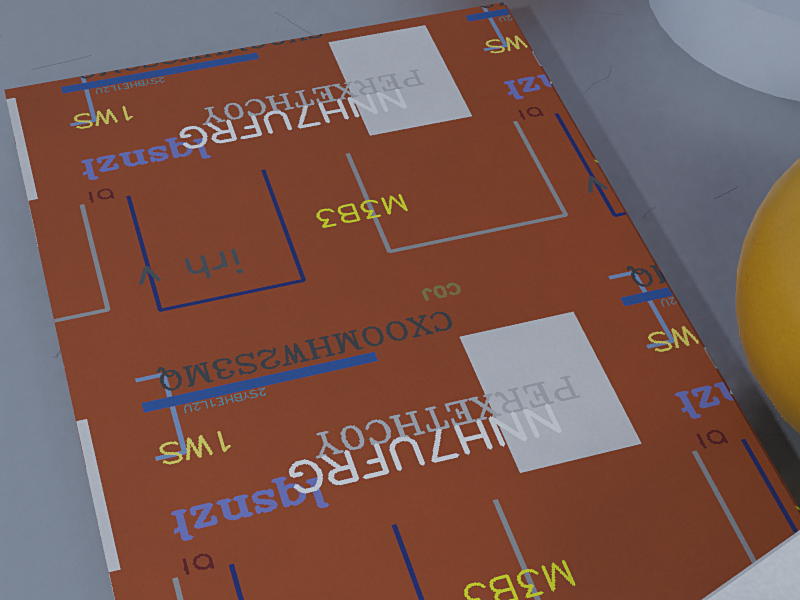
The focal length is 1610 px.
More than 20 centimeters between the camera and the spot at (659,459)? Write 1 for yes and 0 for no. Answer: 1
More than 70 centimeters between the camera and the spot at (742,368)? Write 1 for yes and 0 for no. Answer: 0
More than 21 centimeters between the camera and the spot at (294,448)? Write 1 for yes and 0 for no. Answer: 1
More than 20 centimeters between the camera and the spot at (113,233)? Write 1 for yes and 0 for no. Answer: 1
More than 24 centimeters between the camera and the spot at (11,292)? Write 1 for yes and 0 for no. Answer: 1
